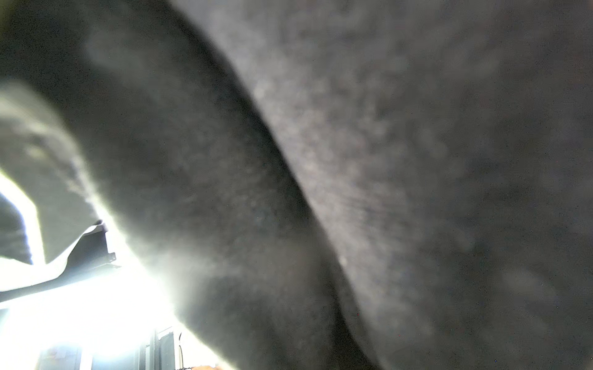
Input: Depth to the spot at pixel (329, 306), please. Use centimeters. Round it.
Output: 6 cm.
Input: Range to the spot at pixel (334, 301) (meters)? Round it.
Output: 0.06 m.
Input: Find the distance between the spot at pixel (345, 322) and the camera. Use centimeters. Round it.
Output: 6 cm.
